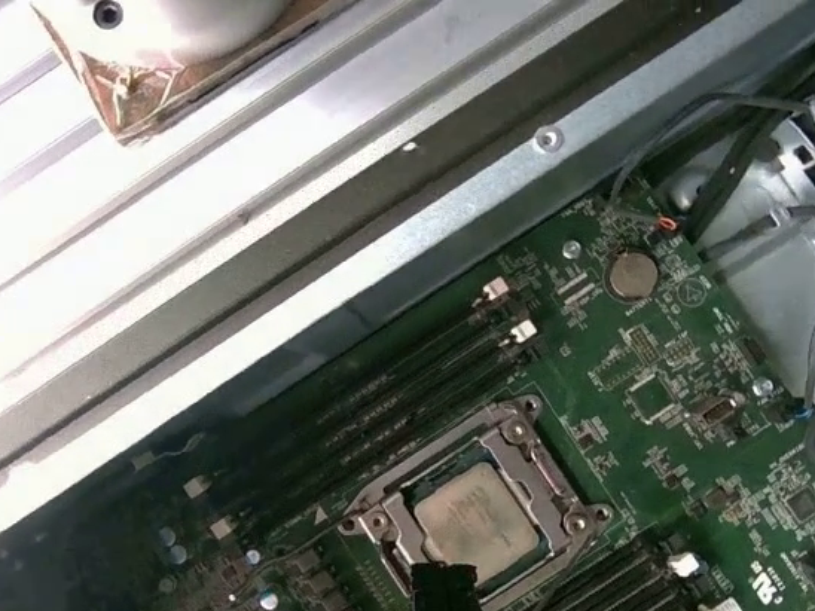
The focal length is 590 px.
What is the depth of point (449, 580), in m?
0.14
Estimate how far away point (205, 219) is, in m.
0.28
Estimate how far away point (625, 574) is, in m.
0.25
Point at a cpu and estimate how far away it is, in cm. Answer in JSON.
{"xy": [476, 518], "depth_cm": 24.6}
